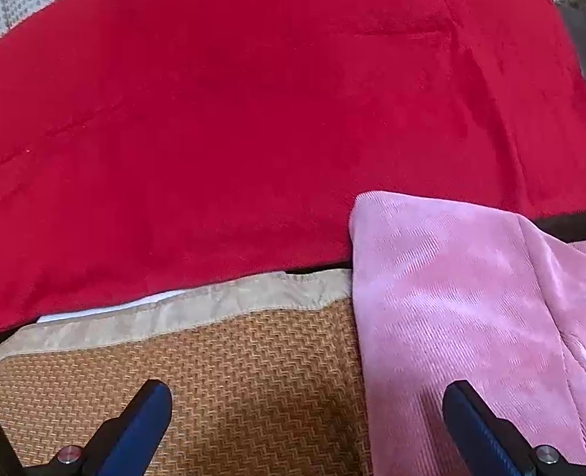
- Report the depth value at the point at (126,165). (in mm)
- 374 millimetres
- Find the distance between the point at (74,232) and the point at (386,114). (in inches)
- 16.0 inches
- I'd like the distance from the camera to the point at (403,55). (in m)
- 0.377 metres
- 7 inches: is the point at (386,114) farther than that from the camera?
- yes
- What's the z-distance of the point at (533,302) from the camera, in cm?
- 16.7 centimetres
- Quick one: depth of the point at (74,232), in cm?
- 37.0 centimetres
